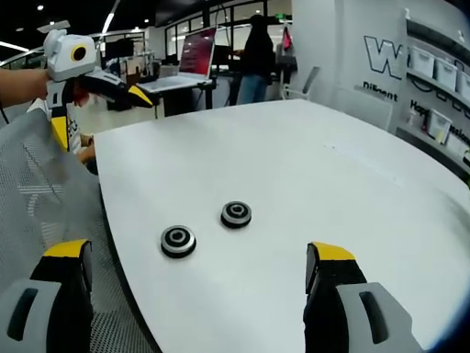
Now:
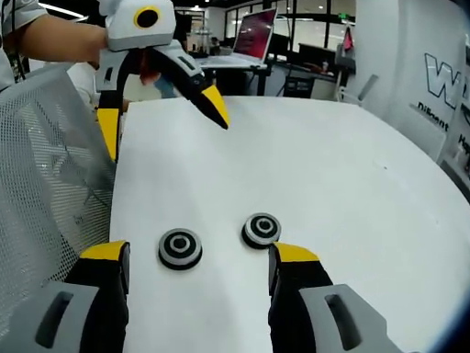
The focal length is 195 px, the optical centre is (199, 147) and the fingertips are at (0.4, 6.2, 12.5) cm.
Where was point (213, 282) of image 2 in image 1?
[209, 260]
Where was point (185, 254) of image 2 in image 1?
[183, 243]
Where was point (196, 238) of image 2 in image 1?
[189, 230]
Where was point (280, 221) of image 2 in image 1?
[248, 204]
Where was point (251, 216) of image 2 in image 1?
[226, 205]
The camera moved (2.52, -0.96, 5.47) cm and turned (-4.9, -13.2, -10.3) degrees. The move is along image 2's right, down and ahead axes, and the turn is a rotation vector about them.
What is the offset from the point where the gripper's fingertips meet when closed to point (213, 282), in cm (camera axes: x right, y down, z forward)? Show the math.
Match in image 1: (209, 260)
Lens distortion: too large to triangulate
Depth: about 15.7 cm
Right of the camera: about 1.4 cm
Down from the camera: about 13.2 cm
Offset = (right, down, depth) - fingertips = (1.4, 13.2, 15.7) - (0.4, 6.2, 12.5) = (1.0, 7.0, 3.2) cm
Between the fingers? no
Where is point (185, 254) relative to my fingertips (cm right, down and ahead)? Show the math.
Match in image 1: (183, 243)
Lens distortion: too large to triangulate
Depth: about 16.6 cm
Right of the camera: about -1.3 cm
Down from the camera: about 10.2 cm
Offset = (right, down, depth) - fingertips = (-1.3, 10.2, 16.6) - (0.4, 6.2, 12.5) = (-1.7, 4.0, 4.1) cm
Between the fingers? no
